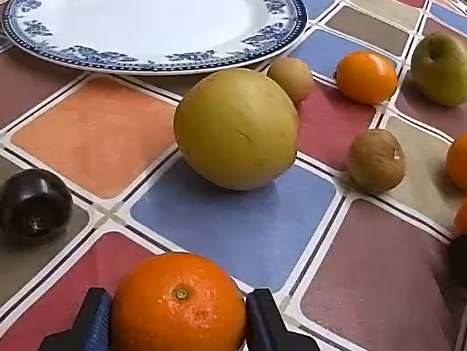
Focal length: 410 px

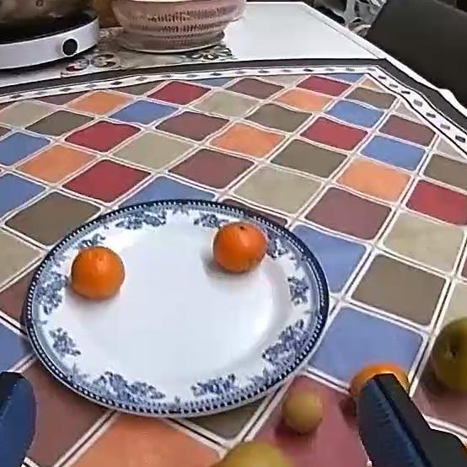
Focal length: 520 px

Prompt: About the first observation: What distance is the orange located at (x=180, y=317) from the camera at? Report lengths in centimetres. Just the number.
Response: 10.0

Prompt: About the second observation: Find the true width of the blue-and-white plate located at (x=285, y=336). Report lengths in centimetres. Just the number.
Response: 22.1

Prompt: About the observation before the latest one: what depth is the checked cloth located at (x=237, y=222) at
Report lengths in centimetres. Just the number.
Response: 16.4

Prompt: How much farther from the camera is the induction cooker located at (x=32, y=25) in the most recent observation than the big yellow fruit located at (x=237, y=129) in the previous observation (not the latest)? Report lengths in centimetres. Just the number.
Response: 63.3

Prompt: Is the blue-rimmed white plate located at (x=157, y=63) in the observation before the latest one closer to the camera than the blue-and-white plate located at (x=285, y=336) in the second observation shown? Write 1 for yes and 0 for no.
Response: 1

